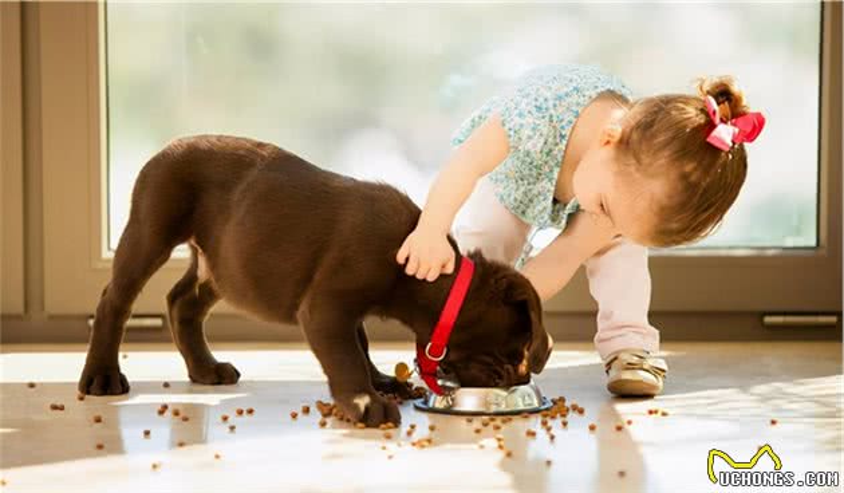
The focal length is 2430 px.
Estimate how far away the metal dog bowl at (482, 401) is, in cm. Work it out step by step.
Edges: (413, 407), (548, 398)
Actual size ≈ 26.1 cm
Size in pixels = √((548 - 413)² + (407 - 398)²) = 135 px
Distance = focal length · actual size / size in pixels = 2430 · 26.1 / 135 = 469.8 cm
